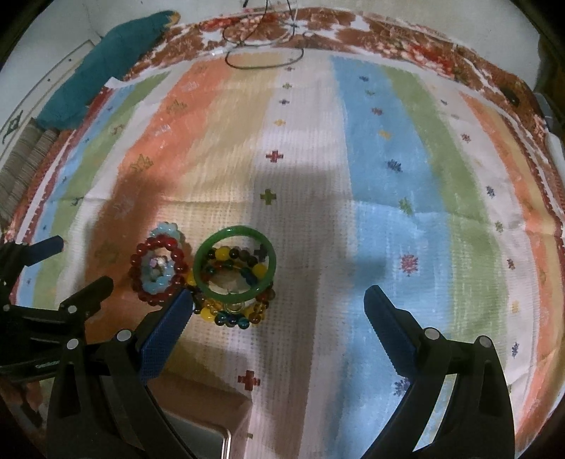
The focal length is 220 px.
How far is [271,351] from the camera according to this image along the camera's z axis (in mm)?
158

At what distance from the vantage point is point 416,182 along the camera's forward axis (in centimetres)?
21.1

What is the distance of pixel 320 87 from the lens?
11.63 inches

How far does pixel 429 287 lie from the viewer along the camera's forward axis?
167mm

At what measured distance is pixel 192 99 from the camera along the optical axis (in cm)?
30.2

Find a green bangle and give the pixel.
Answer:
(235, 265)

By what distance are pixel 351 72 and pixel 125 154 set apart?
42.5cm

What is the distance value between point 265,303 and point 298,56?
47.1 centimetres

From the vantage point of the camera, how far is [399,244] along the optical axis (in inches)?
7.24

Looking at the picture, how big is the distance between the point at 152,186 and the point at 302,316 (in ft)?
0.748

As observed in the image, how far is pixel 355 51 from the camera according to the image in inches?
14.67

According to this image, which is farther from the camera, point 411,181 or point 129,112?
point 129,112

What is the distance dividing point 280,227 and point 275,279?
4.8 centimetres

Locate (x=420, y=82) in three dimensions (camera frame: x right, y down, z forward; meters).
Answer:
(0.310, -0.333, 0.324)

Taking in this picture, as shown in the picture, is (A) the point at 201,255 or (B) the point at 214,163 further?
(B) the point at 214,163

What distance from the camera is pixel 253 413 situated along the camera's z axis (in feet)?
0.444

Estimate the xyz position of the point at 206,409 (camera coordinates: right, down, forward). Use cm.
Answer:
(-6.3, 14.8, 12.7)

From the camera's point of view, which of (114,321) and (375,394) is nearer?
(375,394)
